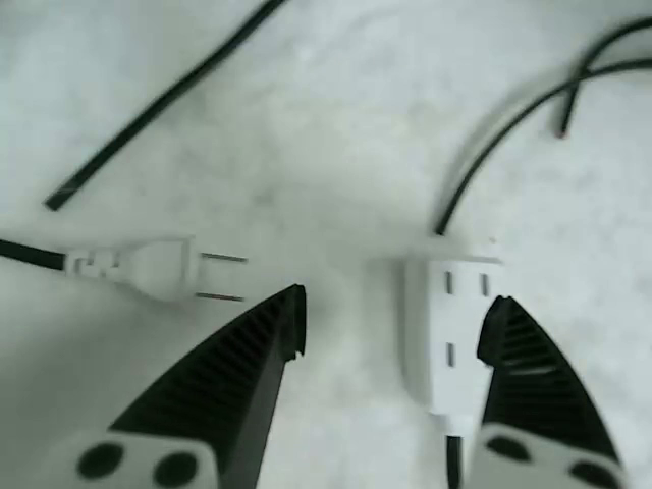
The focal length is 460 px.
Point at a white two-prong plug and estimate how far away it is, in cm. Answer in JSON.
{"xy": [159, 267], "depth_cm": 15.6}
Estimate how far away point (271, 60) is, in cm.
17.8
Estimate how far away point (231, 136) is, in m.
0.17
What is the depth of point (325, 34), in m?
0.18
